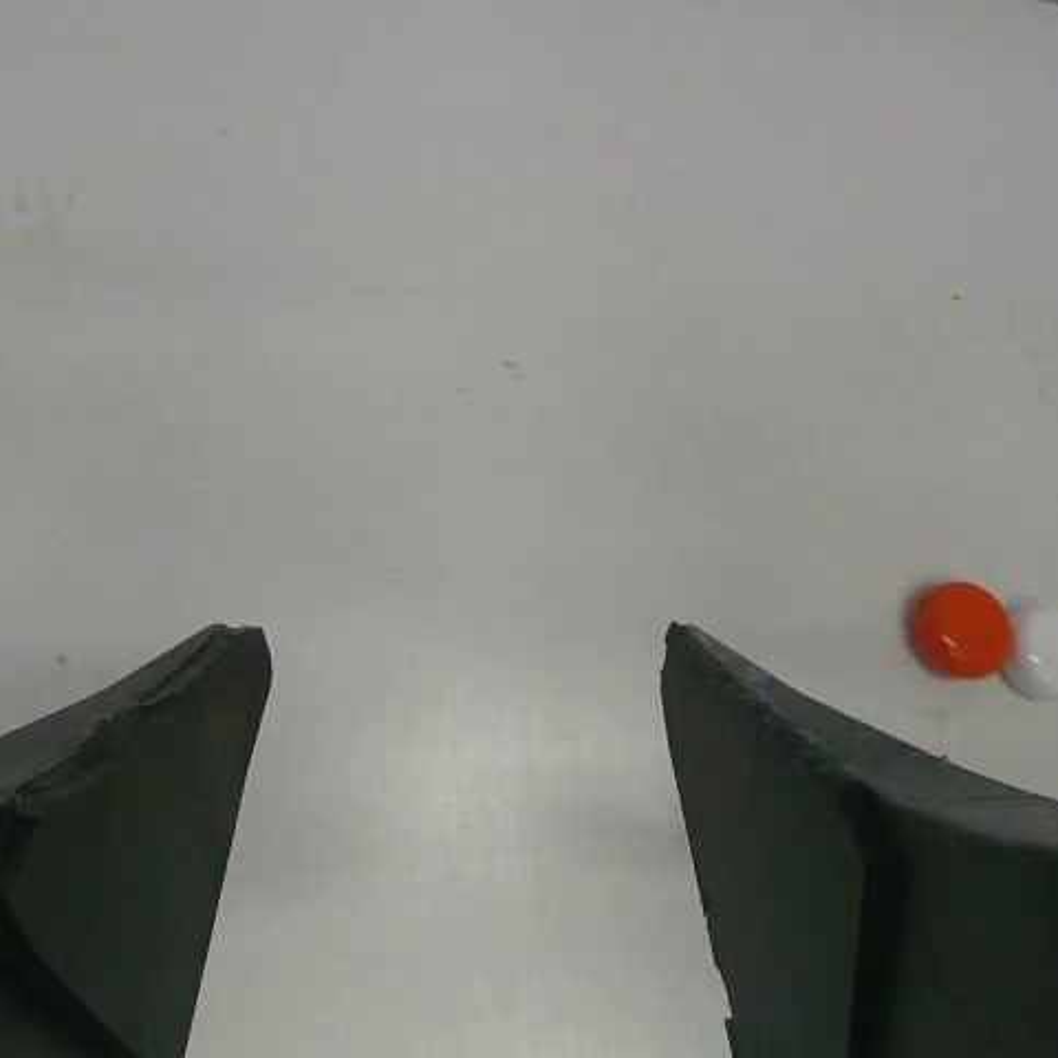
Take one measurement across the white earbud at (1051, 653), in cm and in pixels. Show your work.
Physical span ≈ 4.7 cm
Opposite edges: (1047, 700), (1056, 608)
Span in pixels = √((1056 - 1047)² + (700 - 608)²) = 92 px
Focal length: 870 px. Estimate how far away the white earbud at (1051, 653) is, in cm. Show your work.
Distance = focal length · physical span / span in pixels = 870 · 4.7 / 92 = 44.4 cm
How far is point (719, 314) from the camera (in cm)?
45.2
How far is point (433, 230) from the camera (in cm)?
42.4
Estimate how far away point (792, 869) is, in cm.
8.9
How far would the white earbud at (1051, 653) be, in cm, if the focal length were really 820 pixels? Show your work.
Distance = focal length · physical span / span in pixels = 820 · 4.7 / 92 = 41.9 cm
